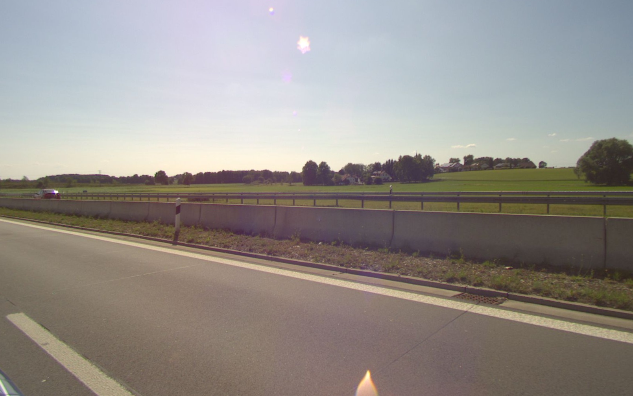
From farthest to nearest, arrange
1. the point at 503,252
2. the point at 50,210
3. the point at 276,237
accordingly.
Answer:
the point at 50,210, the point at 276,237, the point at 503,252

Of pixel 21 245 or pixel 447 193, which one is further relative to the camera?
pixel 447 193

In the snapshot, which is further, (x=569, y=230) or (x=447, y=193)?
(x=447, y=193)

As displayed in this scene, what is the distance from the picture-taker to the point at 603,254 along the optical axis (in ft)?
19.2

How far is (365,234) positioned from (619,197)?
498 inches

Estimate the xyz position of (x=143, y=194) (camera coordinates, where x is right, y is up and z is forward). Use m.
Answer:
(-19.19, 0.37, 43.01)

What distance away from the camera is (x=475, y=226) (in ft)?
23.2

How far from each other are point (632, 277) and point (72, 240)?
1337cm

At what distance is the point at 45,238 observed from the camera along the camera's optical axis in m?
12.4

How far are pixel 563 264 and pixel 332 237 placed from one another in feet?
14.6

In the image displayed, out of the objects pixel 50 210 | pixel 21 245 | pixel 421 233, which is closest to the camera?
pixel 421 233

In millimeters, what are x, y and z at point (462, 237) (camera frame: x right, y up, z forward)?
(2647, -687, 7203)

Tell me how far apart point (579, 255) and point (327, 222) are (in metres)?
4.90

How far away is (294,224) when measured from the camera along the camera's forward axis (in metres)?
9.88

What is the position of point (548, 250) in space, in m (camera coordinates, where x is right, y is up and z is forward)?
(3.64, -0.79, 6.29)

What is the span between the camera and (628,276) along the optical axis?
5.47 meters

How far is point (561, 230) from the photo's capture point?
6.22 meters

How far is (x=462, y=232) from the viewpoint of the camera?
7.20 metres

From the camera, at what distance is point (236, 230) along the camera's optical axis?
11.1 meters

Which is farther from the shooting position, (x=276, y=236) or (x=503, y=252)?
(x=276, y=236)

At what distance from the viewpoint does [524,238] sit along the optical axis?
6.55 m

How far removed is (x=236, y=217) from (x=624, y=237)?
28.9 ft

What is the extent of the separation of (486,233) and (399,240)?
5.41 feet
